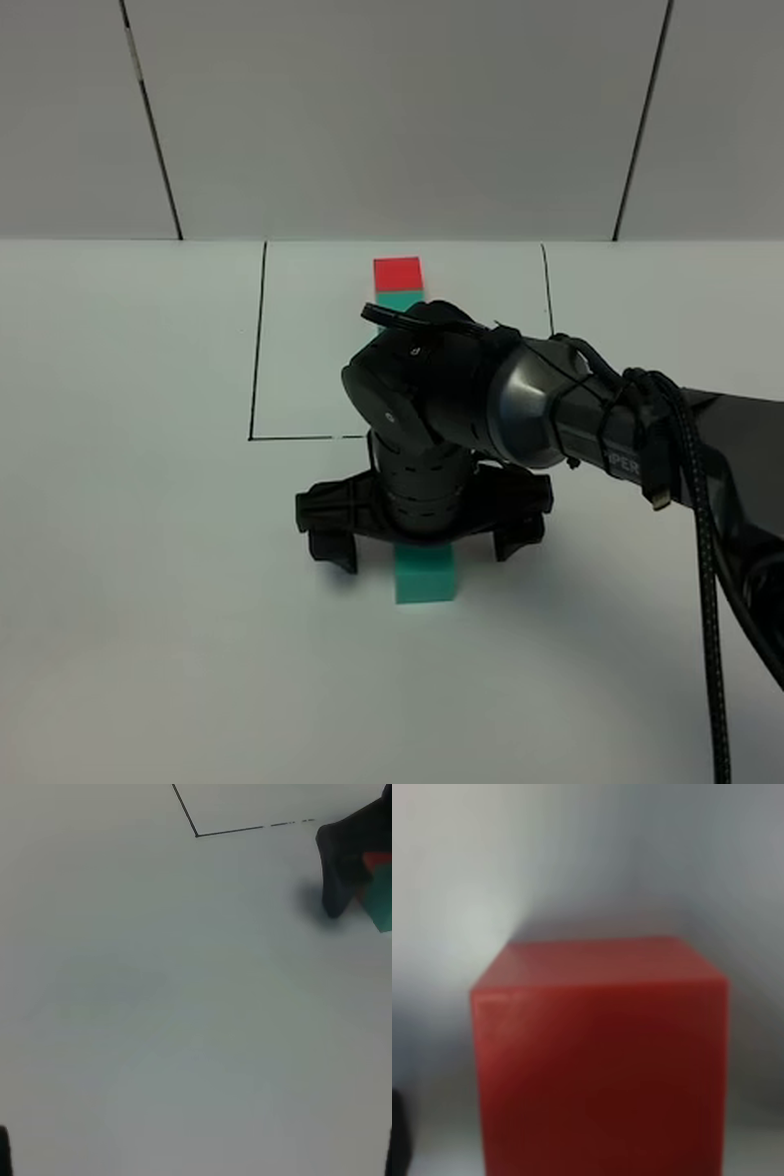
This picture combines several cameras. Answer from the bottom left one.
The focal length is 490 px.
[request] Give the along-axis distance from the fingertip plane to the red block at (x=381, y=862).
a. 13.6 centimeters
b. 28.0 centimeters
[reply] b. 28.0 centimeters
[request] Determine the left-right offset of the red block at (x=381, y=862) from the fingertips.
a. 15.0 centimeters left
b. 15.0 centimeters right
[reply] b. 15.0 centimeters right
